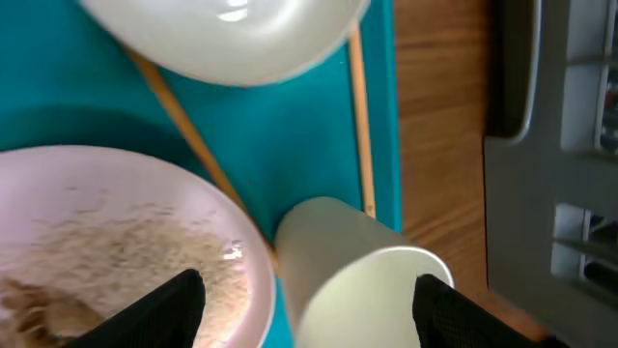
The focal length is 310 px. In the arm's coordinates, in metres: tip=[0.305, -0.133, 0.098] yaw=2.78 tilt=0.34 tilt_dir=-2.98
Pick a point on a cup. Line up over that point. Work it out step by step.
Cup: pixel (352, 266)
Spot straight below the gripper: (258, 185)
Offset right in the picture ≈ 0.025 m
Offset up in the picture ≈ -0.010 m
Picture right, in the arm's axes = (cos(yaw), sin(yaw)) = (cos(2.78), sin(2.78)) = (-0.935, 0.354)
Picture up, in the arm's axes = (-sin(yaw), cos(yaw)) = (-0.354, -0.935)
Move = offset right × picture right + offset up × picture up = 0.025 × (-0.935, 0.354) + (-0.010) × (-0.354, -0.935) = (-0.020, 0.018) m
Goal = tip + move = (0.305, -0.133) + (-0.020, 0.018) = (0.285, -0.115) m
Length of the move = √((-0.020)² + 0.018²) = 0.027 m
Lined up already (within 0.02 m)? 0.027 ≥ 0.02, so no
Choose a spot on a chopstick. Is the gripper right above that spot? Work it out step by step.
Chopstick: pixel (147, 68)
Spot straight below the gripper: (258, 185)
Offset right in the picture ≈ -0.051 m
Offset up in the picture ≈ 0.065 m
Picture right, in the arm's axes = (cos(yaw), sin(yaw)) = (cos(2.78), sin(2.78)) = (-0.935, 0.354)
Picture up, in the arm's axes = (-sin(yaw), cos(yaw)) = (-0.354, -0.935)
Move = offset right × picture right + offset up × picture up = -0.051 × (-0.935, 0.354) + 0.065 × (-0.354, -0.935) = (0.025, -0.079) m
Goal = tip + move = (0.305, -0.133) + (0.025, -0.079) = (0.330, -0.212) m
Length of the move = √(0.025² + (-0.079)²) = 0.083 m
Lined up (within 0.02 m)? 0.083 ≥ 0.02, so no
